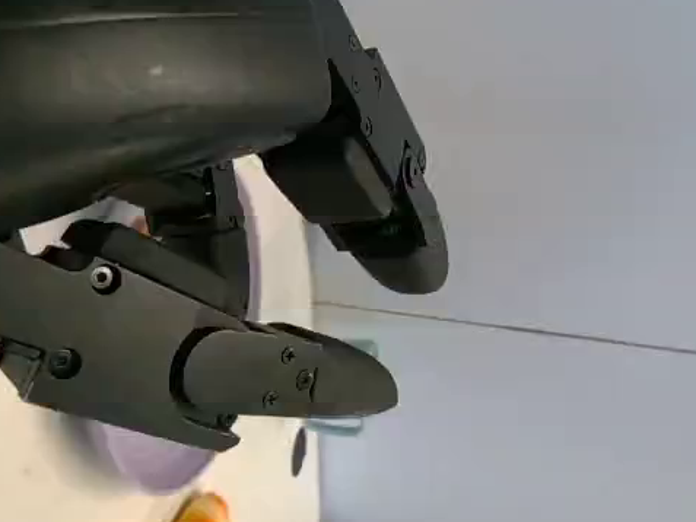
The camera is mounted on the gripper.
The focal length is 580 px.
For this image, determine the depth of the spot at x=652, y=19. ~457 millimeters
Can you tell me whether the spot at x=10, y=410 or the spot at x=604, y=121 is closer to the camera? The spot at x=10, y=410
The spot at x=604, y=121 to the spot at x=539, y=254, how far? ~139 millimeters
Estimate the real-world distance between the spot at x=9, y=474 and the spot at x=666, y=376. ~584 millimeters
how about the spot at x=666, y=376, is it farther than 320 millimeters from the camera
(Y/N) Y
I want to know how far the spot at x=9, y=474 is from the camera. ~231 millimeters
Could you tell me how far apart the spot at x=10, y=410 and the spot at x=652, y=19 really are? ~510 millimeters
